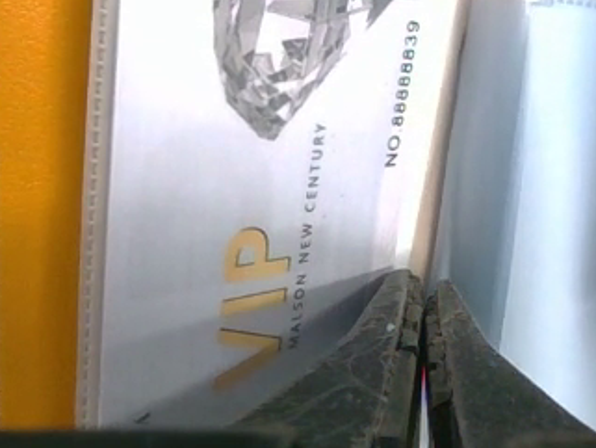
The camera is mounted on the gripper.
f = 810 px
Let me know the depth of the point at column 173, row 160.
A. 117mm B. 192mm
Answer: A
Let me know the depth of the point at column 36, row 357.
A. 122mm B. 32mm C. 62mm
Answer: A
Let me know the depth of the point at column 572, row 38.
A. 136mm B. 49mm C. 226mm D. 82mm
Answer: A
